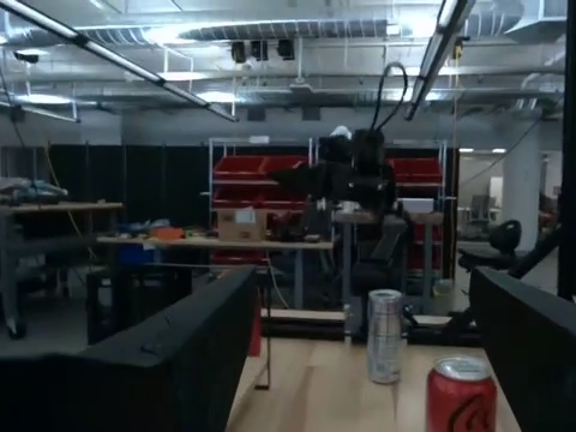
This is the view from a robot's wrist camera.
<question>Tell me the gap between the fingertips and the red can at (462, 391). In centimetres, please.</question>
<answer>29.2cm.</answer>
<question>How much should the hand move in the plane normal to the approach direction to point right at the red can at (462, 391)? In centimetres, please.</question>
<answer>10.1cm to the right, 20.8cm down.</answer>
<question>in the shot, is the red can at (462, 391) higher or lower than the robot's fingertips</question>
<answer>Lower.</answer>
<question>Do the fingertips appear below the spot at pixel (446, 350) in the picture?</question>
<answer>No.</answer>
